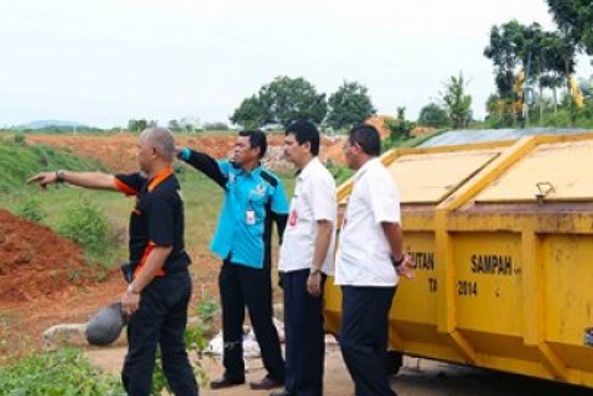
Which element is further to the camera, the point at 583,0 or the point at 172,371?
the point at 583,0

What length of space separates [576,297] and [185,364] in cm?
231

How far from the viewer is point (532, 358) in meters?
5.96

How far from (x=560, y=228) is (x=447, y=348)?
1518 millimetres

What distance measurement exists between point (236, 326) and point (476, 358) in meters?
1.85

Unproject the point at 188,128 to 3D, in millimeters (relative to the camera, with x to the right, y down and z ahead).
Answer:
(-6696, -4322, 63911)

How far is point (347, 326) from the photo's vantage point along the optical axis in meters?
5.98

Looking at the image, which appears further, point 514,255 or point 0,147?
point 0,147

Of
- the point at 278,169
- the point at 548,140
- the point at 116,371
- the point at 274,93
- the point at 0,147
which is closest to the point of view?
the point at 548,140

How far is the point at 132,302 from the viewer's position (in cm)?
574

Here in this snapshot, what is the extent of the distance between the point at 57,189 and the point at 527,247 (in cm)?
2703

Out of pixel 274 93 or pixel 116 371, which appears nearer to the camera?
pixel 116 371

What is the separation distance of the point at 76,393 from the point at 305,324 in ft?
6.25

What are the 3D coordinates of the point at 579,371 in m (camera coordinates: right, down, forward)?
(1.58, 0.97, 5.66)

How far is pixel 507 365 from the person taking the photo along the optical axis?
20.4 ft

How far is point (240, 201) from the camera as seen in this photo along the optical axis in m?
7.13

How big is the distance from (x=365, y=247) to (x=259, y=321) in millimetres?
1594

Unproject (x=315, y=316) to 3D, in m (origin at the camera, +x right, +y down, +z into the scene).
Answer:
(0.13, 0.78, 6.82)

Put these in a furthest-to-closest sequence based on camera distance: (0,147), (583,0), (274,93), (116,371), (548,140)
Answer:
(274,93)
(0,147)
(583,0)
(116,371)
(548,140)

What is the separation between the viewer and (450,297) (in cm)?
641

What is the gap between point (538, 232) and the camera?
569cm

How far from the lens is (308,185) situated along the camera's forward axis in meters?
6.48

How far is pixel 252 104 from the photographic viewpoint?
64.9 meters
